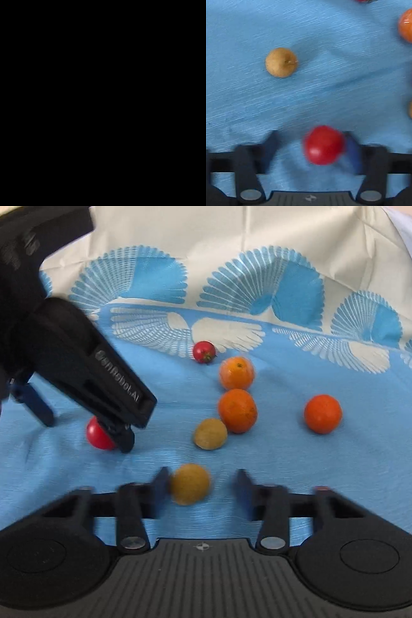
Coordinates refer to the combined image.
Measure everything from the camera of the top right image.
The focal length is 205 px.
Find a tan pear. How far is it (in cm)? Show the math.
Location: (281, 65)
Edges: (270, 51), (292, 74)
Apparent size = sqrt((292 - 270)^2 + (74 - 51)^2) = 32 px
Real size: about 2.6 cm
Depth = focal length * real size / apparent size = 205 * 2.6 / 32 = 16.7 cm
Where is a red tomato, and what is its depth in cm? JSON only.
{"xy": [323, 144], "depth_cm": 12.9}
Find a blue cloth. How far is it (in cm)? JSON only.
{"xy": [208, 95], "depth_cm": 16.8}
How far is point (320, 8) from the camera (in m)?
0.199
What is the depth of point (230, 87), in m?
0.171
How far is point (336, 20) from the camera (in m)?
0.195
